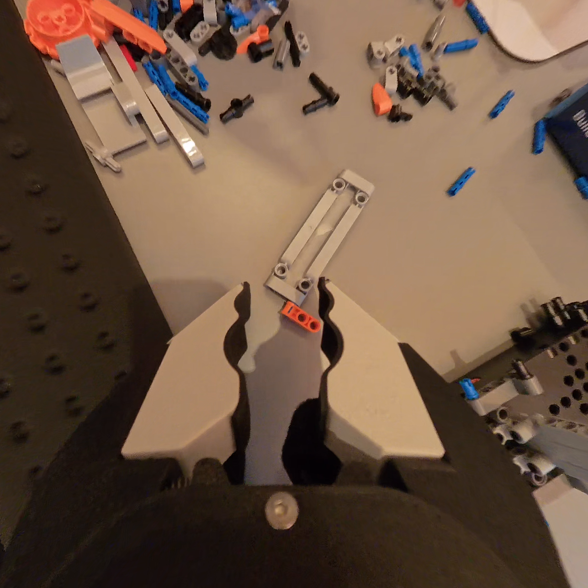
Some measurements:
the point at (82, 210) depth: 15 cm
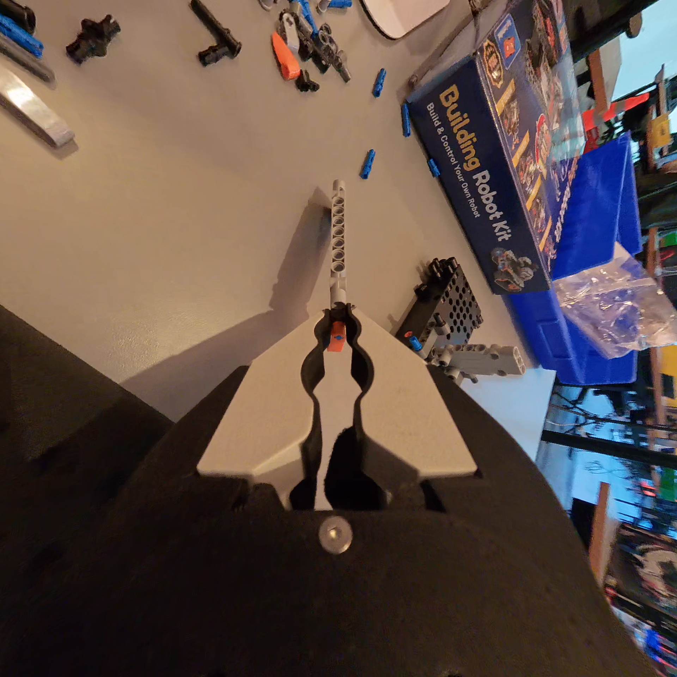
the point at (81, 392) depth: 10 cm
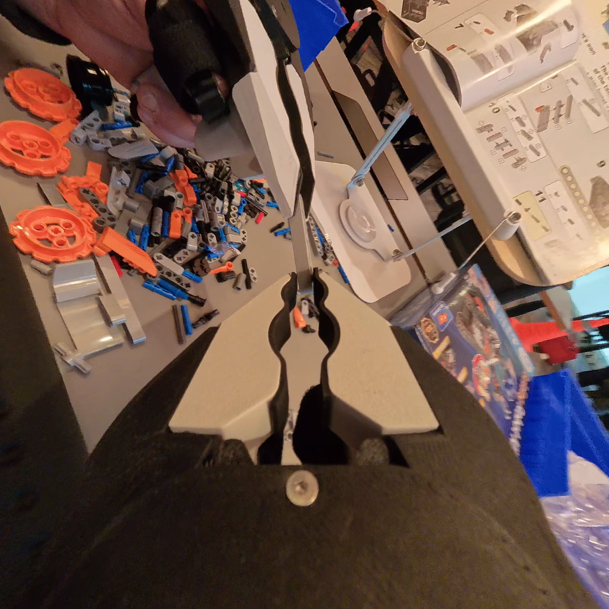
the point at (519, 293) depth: 122 cm
